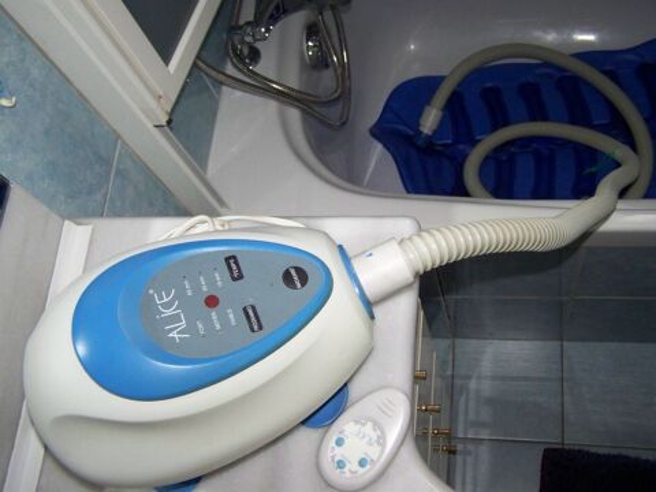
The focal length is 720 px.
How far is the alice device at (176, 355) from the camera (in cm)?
53.3
